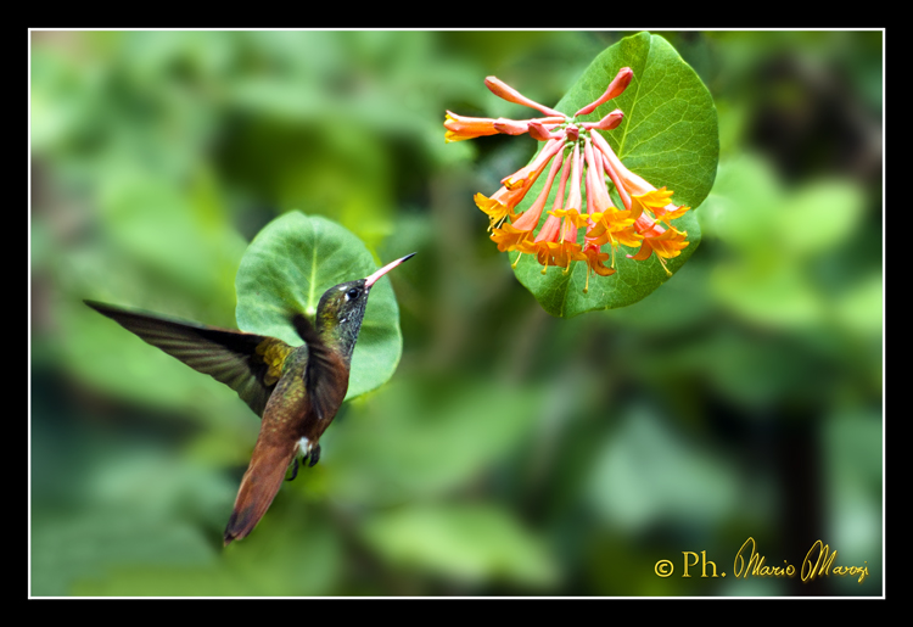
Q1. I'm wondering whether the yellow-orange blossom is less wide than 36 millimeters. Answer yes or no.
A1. no

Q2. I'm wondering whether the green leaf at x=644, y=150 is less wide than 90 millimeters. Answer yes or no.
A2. yes

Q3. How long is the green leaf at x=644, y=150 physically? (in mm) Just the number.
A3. 79

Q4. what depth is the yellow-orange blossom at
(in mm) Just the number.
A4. 259

